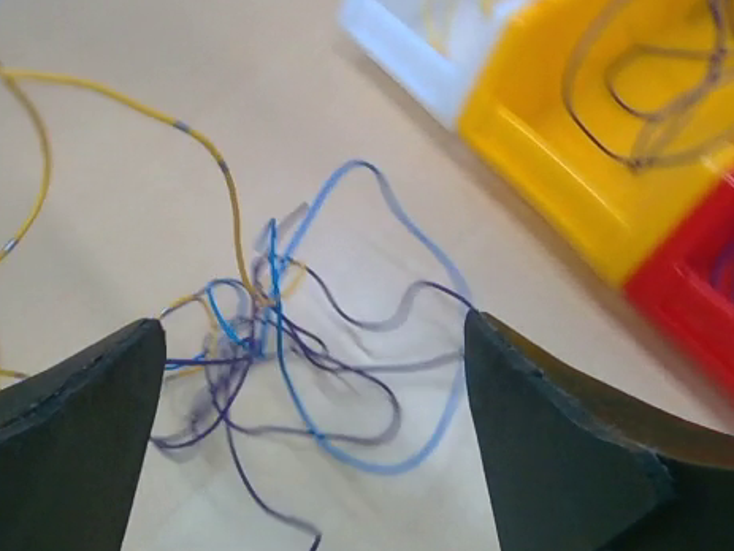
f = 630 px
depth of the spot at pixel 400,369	0.318 meters
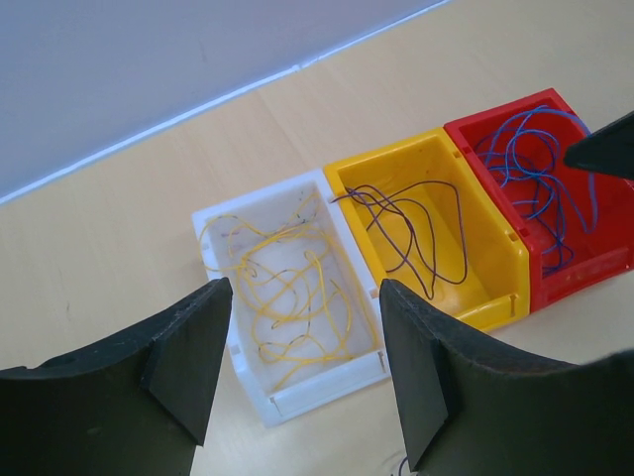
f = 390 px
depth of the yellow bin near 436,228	0.393 meters
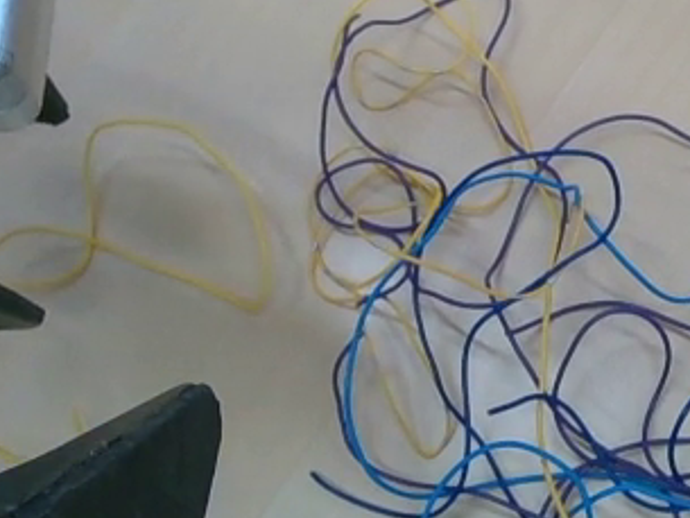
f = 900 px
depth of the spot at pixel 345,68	0.382 meters
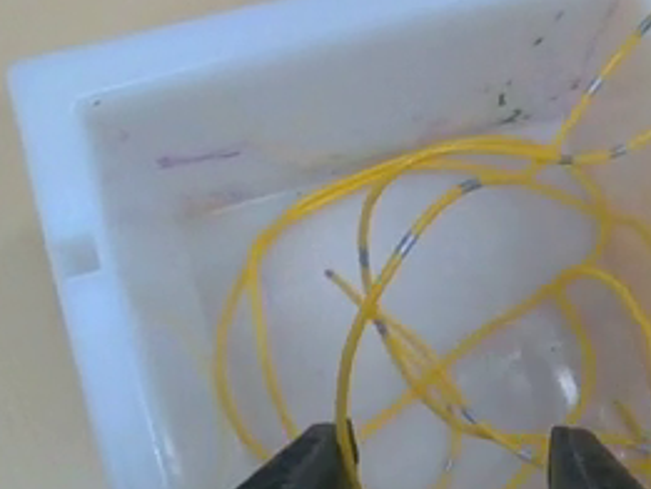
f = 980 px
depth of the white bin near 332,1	0.175 meters
